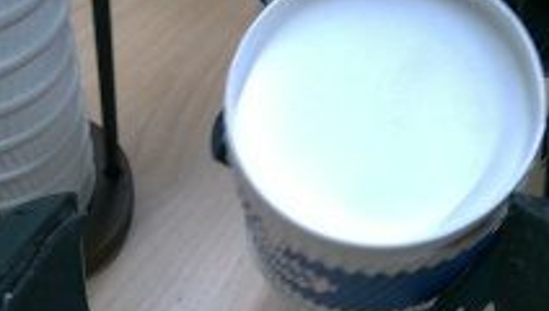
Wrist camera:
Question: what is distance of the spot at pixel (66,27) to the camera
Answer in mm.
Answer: approximately 180 mm

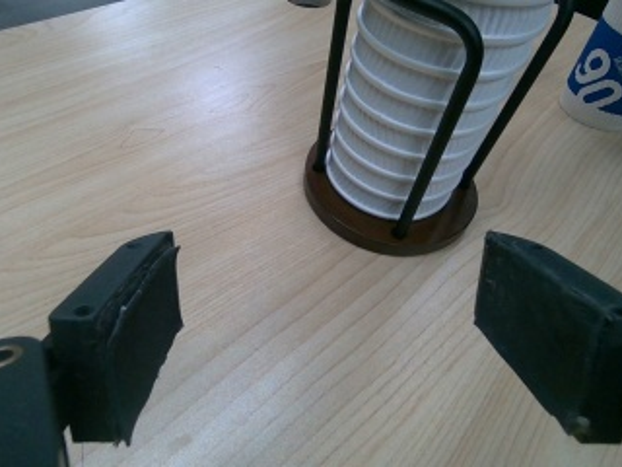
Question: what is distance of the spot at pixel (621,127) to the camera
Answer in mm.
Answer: approximately 346 mm

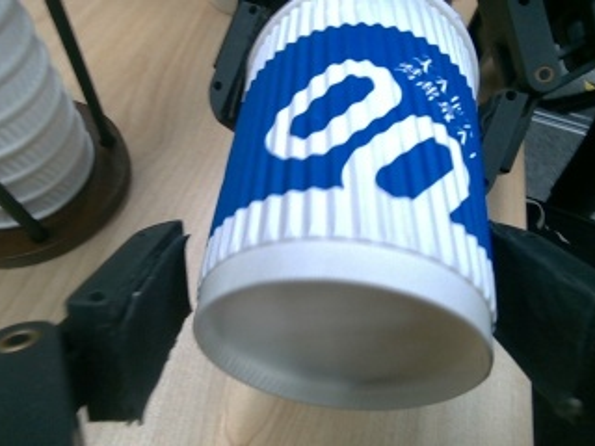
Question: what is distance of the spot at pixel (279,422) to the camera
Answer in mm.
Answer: approximately 172 mm

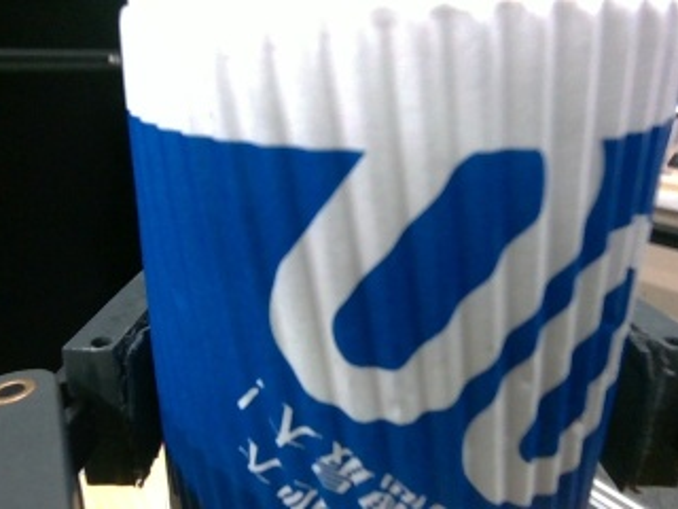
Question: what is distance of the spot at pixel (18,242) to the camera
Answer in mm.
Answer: approximately 1008 mm

